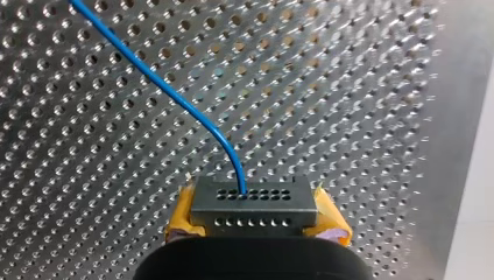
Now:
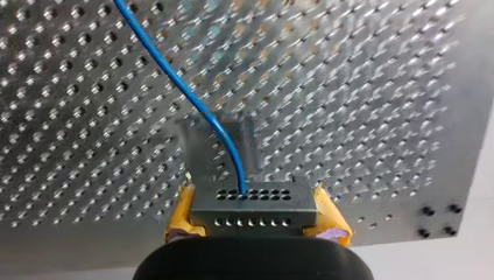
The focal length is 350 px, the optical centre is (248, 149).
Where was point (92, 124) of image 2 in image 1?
[109, 227]
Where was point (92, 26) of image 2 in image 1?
[107, 159]
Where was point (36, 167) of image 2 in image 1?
[65, 259]
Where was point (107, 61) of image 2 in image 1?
[120, 183]
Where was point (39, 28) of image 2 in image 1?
[64, 162]
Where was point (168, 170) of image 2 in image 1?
hidden
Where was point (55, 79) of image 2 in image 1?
[78, 197]
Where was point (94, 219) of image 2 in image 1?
out of view
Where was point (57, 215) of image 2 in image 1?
out of view
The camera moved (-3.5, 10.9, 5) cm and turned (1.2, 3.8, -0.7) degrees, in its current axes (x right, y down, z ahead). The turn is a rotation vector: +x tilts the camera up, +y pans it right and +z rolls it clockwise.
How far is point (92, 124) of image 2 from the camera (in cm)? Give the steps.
In image 1: (109, 227)
Lens distortion: small
Corrected for the turn = (109, 227) rotated by (-1.2, -3.8, 0.7) degrees = (80, 235)
Disparity in y = 235 - 124 = 111 px
Pixels from centre = 235 - 149 = 86 px
Depth = (focal length * move down - pixels from centre * move ahead) / disparity = (350 * 10.9 - 86 * 5) / 111 = (3815 - 430) / 111 = 3385 / 111 = 30.5 cm
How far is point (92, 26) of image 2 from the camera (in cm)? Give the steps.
In image 1: (107, 159)
Lens distortion: small
Corrected for the turn = (107, 159) rotated by (-1.2, -3.8, 0.7) degrees = (79, 165)
Disparity in y = 165 - 26 = 139 px
Pixels from centre = 165 - 149 = 16 px
Depth = (focal length * move down - pixels from centre * move ahead) / disparity = (350 * 10.9 - 16 * 5) / 139 = (3815 - 80) / 139 = 3735 / 139 = 26.9 cm
